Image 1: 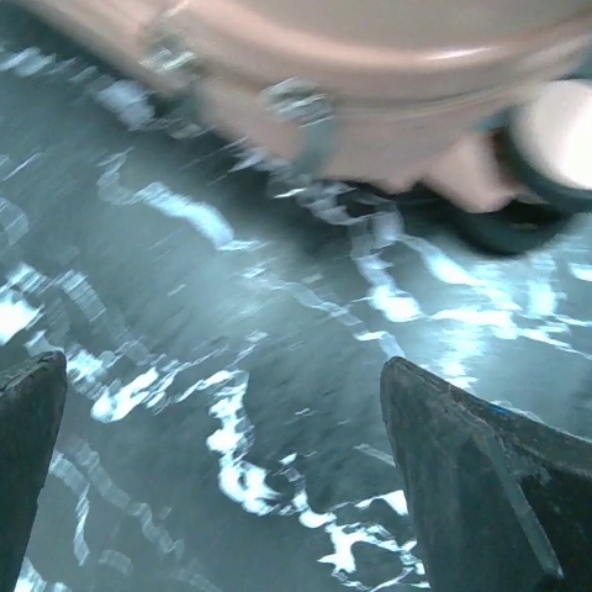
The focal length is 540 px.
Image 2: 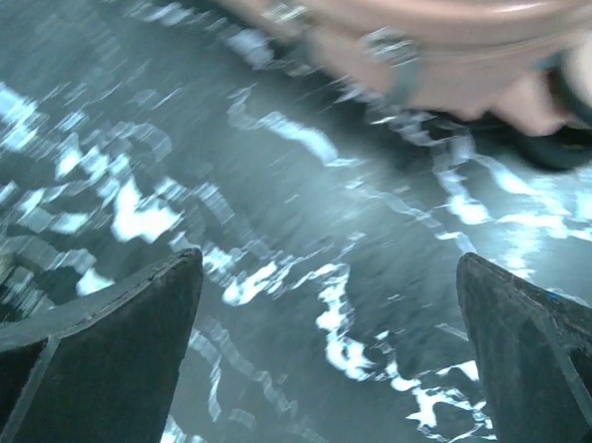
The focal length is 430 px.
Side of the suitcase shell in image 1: right.
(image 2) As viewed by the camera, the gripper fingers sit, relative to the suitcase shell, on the left.
